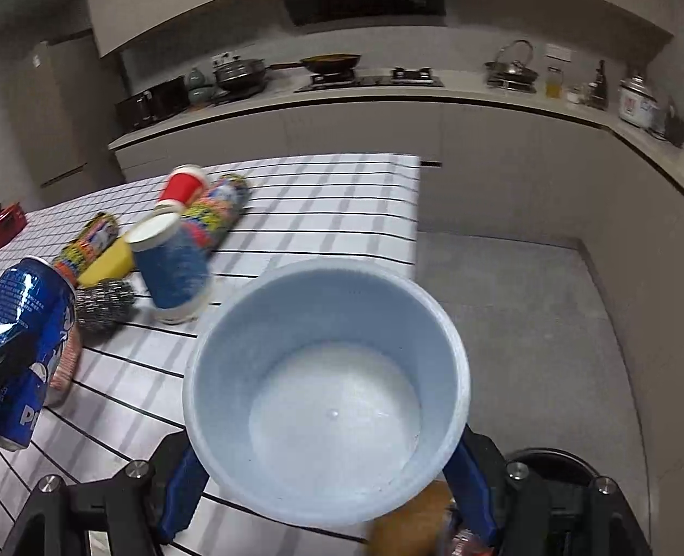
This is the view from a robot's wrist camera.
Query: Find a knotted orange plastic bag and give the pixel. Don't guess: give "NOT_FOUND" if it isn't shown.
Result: NOT_FOUND
Query: is there a dark bin here
Return a boolean.
Result: true
Query: Give the pixel coordinates of a blue paper cup. Don't guess: give "NOT_FOUND" if it isn't shown.
Result: 172,269
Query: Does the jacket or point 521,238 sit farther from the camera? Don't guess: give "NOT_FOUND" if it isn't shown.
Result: NOT_FOUND
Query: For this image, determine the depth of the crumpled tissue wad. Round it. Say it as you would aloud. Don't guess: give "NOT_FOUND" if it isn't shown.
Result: NOT_FOUND
Query: How far off is point 372,213 from point 281,501? Round it. Say it as you would aloud.
Result: thirty-three centimetres
